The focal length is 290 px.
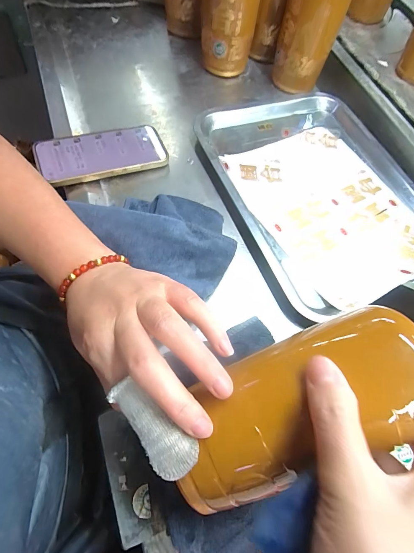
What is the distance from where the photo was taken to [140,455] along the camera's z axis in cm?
22.9

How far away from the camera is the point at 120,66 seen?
1.706 feet

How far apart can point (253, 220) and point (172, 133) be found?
7.67 inches

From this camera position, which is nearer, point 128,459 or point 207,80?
point 128,459

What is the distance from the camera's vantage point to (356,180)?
427 mm

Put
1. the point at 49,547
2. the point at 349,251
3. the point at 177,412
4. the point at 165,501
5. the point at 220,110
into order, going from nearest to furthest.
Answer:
the point at 177,412
the point at 165,501
the point at 49,547
the point at 349,251
the point at 220,110

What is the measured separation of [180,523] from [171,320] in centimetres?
14.5

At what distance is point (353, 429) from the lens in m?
0.12

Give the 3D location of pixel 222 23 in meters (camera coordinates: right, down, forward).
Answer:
(0.025, -0.369, 0.457)

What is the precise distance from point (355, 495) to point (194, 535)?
13.4 centimetres

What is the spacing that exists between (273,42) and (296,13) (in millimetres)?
83

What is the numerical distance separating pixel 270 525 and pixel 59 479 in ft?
0.70

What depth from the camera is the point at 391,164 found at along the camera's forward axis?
1.441 feet

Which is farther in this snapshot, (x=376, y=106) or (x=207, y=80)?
(x=207, y=80)

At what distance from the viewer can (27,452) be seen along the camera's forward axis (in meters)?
0.17

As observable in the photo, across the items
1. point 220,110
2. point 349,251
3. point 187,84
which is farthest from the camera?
point 187,84

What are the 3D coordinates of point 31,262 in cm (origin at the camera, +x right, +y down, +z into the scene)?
(-14.9, -1.0, 25.5)

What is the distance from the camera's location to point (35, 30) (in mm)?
523

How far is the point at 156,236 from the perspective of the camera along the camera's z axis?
289 millimetres

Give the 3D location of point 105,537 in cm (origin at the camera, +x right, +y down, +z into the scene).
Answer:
(-10.2, 26.2, 27.3)

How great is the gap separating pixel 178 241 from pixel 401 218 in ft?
1.06

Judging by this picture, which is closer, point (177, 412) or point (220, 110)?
point (177, 412)

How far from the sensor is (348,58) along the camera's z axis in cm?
51.1
